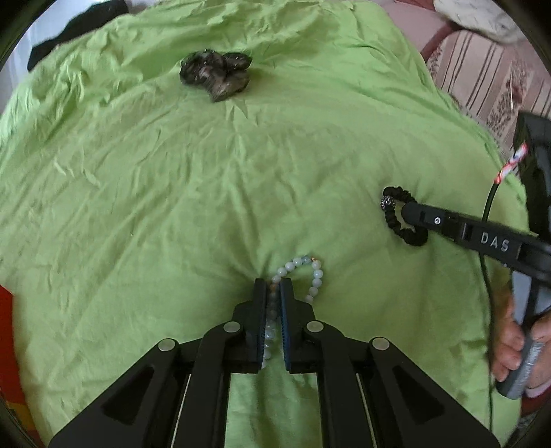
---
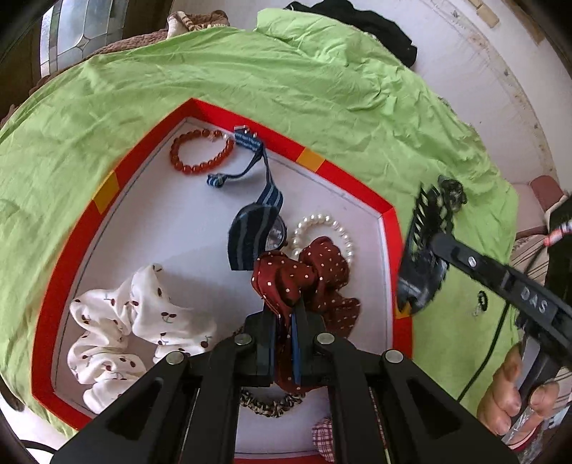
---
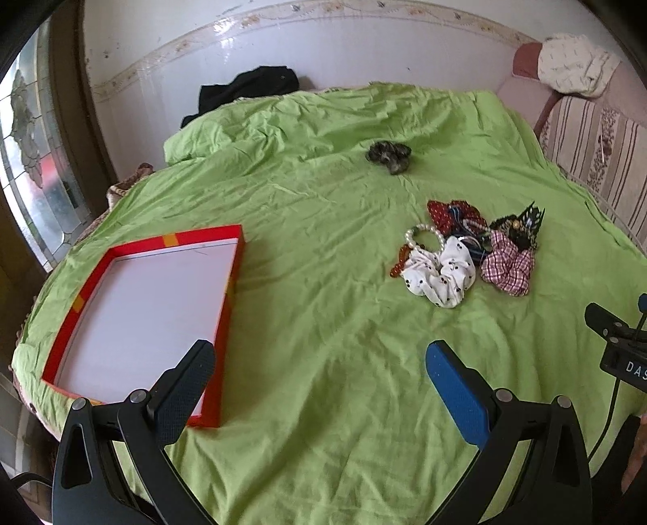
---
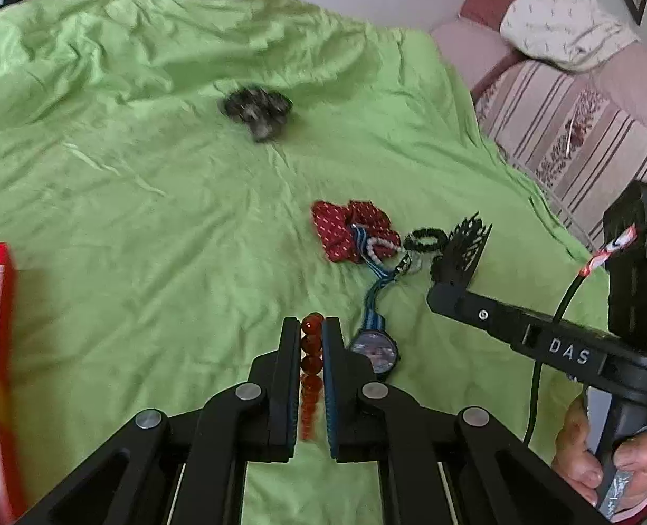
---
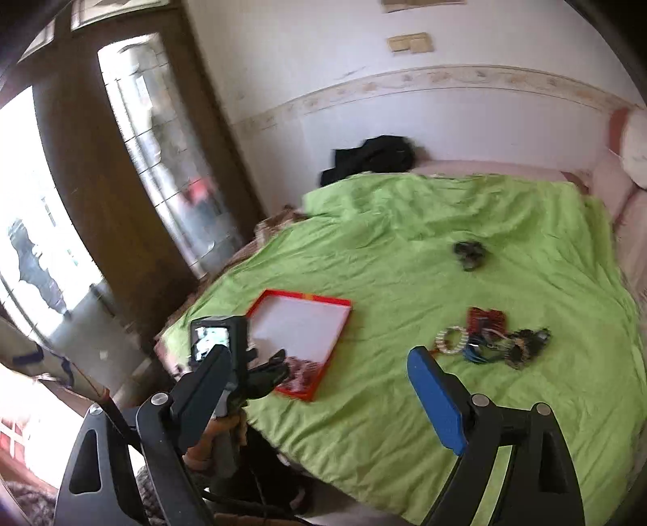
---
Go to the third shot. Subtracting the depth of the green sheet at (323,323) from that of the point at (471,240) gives 1.5 in.
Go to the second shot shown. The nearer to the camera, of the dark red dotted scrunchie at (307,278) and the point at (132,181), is the dark red dotted scrunchie at (307,278).
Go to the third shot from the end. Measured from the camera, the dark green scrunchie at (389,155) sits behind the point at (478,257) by 7.7 in.
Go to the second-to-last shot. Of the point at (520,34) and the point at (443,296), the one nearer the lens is the point at (443,296).
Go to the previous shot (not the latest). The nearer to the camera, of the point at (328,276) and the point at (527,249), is the point at (328,276).
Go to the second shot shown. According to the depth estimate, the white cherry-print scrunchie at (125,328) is 3.2 in from the camera.
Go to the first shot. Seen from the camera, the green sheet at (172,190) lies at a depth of 5.5 in.
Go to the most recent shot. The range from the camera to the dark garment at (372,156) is 34.2 in.
